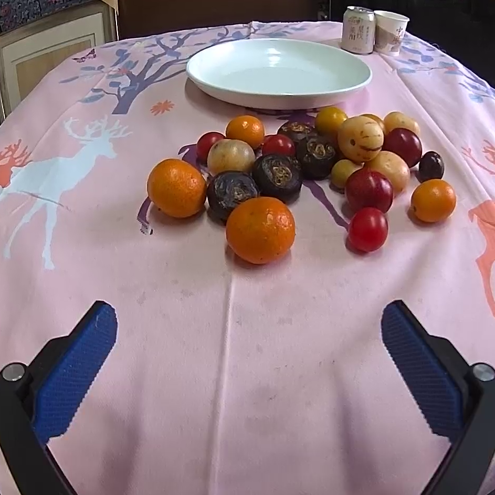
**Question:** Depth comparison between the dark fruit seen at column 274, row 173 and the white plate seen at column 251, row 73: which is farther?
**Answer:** The white plate.

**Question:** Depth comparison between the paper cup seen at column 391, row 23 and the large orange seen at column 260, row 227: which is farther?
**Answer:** The paper cup.

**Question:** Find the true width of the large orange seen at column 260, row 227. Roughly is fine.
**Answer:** Probably around 5 cm.

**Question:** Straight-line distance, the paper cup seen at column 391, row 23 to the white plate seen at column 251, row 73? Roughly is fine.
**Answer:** Straight line: 31 cm.

